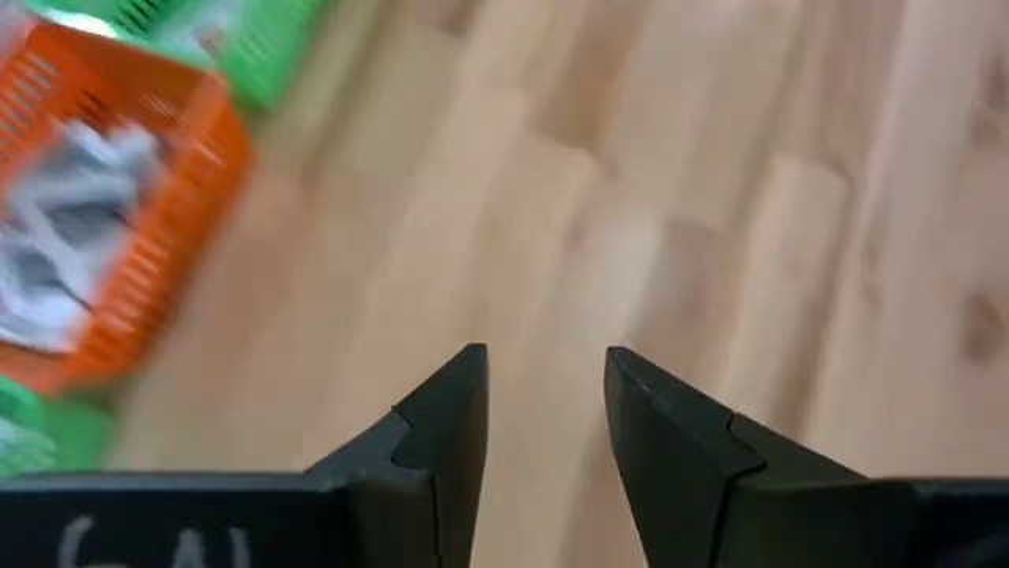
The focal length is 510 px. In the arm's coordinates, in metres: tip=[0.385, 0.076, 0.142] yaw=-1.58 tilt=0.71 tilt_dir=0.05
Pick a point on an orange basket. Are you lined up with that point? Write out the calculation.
Orange basket: pixel (74, 76)
Where the gripper would land if it went straight down: (547, 430)
Offset right in the image ≈ -0.235 m
Offset up in the image ≈ 0.171 m
Image right, in the arm's axes = (cos(yaw), sin(yaw)) = (cos(-1.58), sin(-1.58)) = (-0.009, -1.000)
Image up, in the arm's axes = (-sin(yaw), cos(yaw)) = (1.000, -0.009)
Move = offset right × image right + offset up × image up = -0.235 × (-0.009, -1.000) + 0.171 × (1.000, -0.009) = (0.173, 0.233) m
Target = tip + move = (0.385, 0.076) + (0.173, 0.233) = (0.558, 0.309) m
Distance to move = √(0.173² + 0.233²) = 0.290 m
Lined up (within 0.02 m)? 0.290 ≥ 0.02, so no
